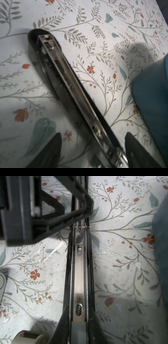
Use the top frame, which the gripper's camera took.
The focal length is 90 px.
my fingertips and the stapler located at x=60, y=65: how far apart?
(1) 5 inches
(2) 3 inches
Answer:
(2)
